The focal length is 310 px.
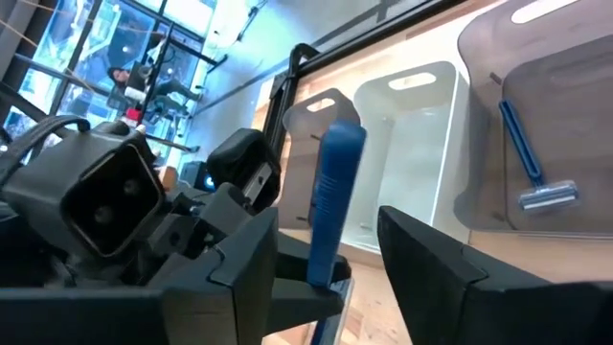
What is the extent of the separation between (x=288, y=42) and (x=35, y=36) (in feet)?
10.14

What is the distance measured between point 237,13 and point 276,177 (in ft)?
15.05

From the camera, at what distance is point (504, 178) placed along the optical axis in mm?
298

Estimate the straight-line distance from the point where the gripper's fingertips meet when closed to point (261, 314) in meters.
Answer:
0.04

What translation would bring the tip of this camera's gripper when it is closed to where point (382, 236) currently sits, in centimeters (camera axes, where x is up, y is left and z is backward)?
(-0.4, -1.7, -0.1)

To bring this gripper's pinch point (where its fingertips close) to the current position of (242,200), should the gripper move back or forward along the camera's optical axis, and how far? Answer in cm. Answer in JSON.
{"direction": "forward", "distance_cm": 6.4}

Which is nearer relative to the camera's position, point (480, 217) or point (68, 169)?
point (68, 169)

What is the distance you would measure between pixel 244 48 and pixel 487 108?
388.5cm

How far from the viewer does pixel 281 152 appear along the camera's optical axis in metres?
0.66

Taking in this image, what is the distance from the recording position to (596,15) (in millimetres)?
258

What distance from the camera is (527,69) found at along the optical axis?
311 mm

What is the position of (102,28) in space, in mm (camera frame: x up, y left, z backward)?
(1768, 2504, -3820)

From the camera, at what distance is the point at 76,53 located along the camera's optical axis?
376.4cm

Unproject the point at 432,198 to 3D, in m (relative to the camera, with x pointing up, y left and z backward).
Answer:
(-0.031, -0.145, -0.353)

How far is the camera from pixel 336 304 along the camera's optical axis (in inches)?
5.03

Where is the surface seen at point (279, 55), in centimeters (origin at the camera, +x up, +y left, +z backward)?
(110.1, 24.0, -295.7)

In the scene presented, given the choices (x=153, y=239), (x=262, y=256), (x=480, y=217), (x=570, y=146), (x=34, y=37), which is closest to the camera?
(x=262, y=256)

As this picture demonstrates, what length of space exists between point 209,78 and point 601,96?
4.91m

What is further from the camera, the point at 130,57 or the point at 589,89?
the point at 130,57

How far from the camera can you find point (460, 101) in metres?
0.28

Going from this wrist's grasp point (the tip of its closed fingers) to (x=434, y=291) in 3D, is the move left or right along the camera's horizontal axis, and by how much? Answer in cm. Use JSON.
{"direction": "right", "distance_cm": 2.1}

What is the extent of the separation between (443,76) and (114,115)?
4413mm

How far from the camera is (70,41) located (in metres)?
3.75

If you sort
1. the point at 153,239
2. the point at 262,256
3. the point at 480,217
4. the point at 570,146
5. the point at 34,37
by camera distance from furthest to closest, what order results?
the point at 34,37 > the point at 480,217 > the point at 570,146 > the point at 153,239 > the point at 262,256

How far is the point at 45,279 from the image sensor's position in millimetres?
171

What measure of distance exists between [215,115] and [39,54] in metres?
2.14
